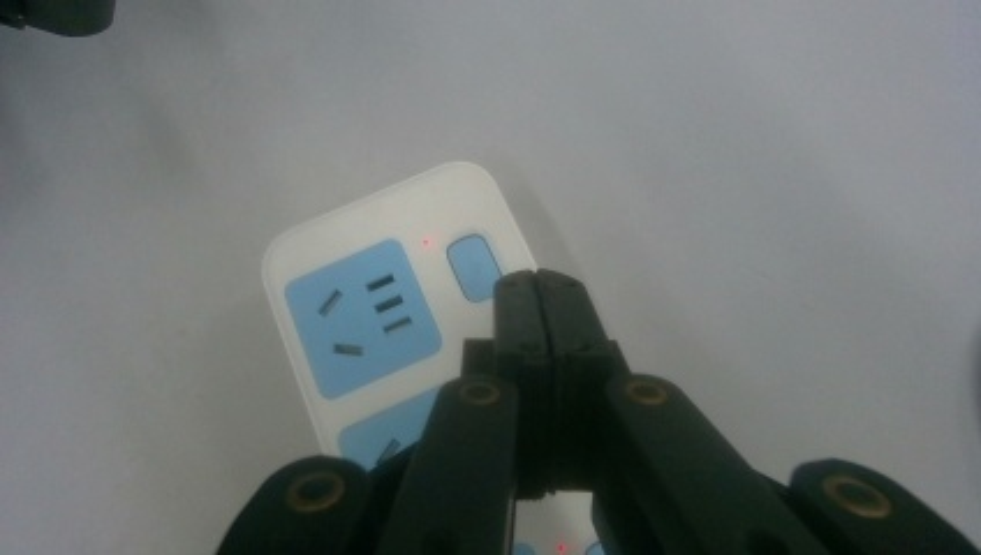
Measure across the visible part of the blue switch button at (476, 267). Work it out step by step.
Real size ≈ 1.2 cm
Edges: (455, 278), (495, 259)
Apparent size = √((495 - 455)² + (278 - 259)²) = 44 px
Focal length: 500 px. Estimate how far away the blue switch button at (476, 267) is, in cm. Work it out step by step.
Depth = focal length · real size / apparent size = 500 · 1.2 / 44 = 13.6 cm
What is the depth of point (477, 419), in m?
0.065
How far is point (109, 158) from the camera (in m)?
0.176
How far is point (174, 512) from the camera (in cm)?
15.0
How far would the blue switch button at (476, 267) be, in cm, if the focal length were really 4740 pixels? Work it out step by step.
Depth = focal length · real size / apparent size = 4740 · 1.2 / 44 = 129.3 cm
